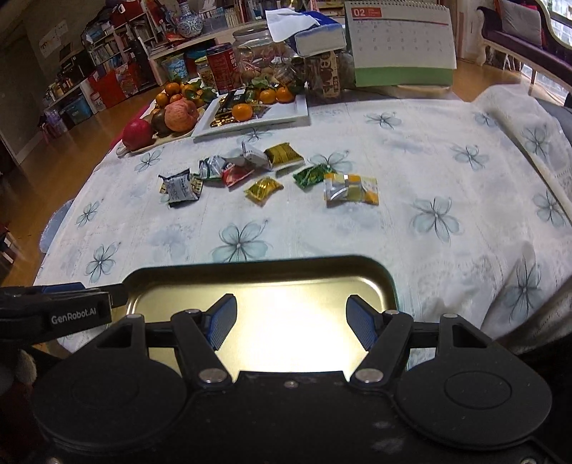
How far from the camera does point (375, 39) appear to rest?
0.437 metres

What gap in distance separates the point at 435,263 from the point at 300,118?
0.396m

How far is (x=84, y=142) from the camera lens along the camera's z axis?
1757 mm

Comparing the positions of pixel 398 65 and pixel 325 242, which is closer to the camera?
pixel 325 242

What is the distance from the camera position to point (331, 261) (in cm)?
26.2

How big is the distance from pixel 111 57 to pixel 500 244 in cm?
355.6

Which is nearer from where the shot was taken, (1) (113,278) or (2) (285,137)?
(1) (113,278)

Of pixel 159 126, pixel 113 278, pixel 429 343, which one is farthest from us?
pixel 159 126

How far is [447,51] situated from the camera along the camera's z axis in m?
0.431

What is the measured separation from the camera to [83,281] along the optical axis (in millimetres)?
337

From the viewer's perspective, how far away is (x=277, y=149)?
405 mm

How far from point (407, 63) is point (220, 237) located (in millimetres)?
536

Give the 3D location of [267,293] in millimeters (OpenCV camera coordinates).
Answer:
(-27, 63, 279)

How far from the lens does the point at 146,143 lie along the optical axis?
558 mm

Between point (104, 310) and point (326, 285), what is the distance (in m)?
0.210

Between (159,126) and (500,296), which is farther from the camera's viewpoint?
(159,126)

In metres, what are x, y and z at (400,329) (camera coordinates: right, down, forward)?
(0.035, 0.031, 0.078)

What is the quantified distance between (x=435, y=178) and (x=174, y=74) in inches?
102.18

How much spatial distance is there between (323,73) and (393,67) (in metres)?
0.161

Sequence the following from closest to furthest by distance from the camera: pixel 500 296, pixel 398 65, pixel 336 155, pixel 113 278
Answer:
pixel 500 296 < pixel 113 278 < pixel 336 155 < pixel 398 65

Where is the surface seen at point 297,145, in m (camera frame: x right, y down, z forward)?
(0.008, -0.155, 0.451)

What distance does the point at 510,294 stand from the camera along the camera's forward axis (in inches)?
8.78

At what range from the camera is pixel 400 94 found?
0.519 meters
